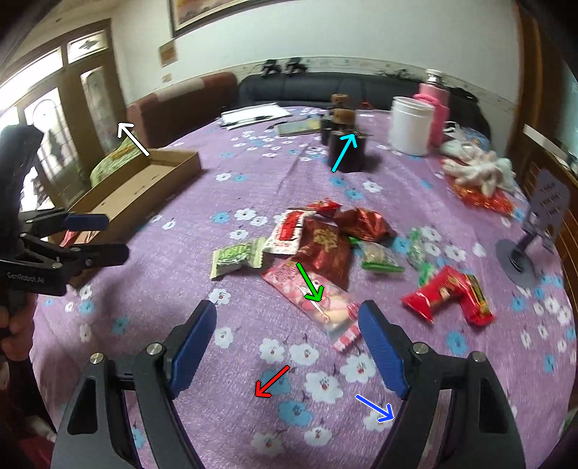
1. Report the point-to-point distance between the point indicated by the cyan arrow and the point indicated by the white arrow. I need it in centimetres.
361.8
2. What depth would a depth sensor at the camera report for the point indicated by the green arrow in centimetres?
16.0
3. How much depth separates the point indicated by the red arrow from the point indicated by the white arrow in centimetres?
212.6
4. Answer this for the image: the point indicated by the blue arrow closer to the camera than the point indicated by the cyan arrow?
yep
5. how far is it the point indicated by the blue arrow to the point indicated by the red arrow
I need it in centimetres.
9.6
